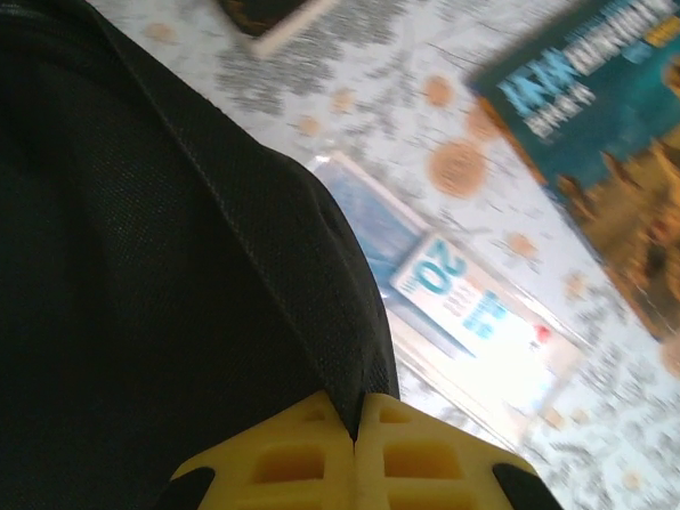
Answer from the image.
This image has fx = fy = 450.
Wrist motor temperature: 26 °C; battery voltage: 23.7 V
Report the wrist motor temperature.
The wrist motor temperature is 26 °C.
Pixel (426, 27) closer than 20cm to the lens? Answer yes or no.
no
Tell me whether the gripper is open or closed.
The gripper is closed, with its jaws together on some black fabric.
In the actual world, pixel (573, 402) is how far from the spot at (126, 266), in cm? Use a full sentence.
Measured in 3D, the distance from pixel (573, 402) to the spot at (126, 266) is 28.4cm.
Say whether pixel (573, 402) sits closer to the lens than the spot at (126, 266) does. Answer yes or no.
no
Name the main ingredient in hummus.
Chickpeas
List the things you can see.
black fabric item, clear packet with a 20 label, teal and brown printed item, dark object at the top edge, floral-patterned surface, yellow gripper jaws
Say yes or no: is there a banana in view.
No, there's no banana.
